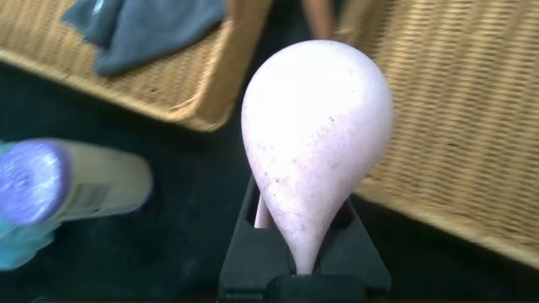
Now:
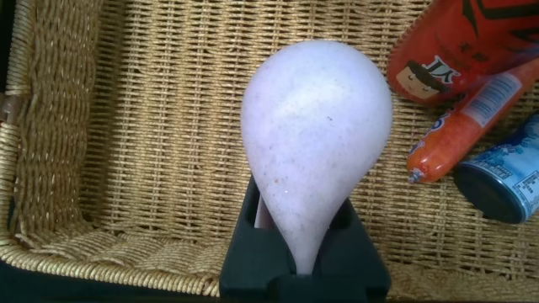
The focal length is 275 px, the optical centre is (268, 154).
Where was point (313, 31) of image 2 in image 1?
out of view
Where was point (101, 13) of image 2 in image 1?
out of view
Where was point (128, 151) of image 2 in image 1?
hidden
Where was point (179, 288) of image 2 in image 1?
[456, 230]
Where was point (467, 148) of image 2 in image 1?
out of view
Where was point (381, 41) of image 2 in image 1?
out of view
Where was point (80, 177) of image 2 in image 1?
hidden
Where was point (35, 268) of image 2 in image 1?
hidden
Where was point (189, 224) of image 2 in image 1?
[410, 185]
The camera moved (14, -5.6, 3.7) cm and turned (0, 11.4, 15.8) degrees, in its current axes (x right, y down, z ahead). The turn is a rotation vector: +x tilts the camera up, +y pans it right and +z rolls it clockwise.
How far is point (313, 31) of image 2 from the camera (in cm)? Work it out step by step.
Match in image 1: out of view, so can't triangulate
Depth ≈ 22.0 cm
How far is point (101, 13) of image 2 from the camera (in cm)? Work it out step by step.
Match in image 1: out of view, so can't triangulate
Depth ≈ 22.2 cm
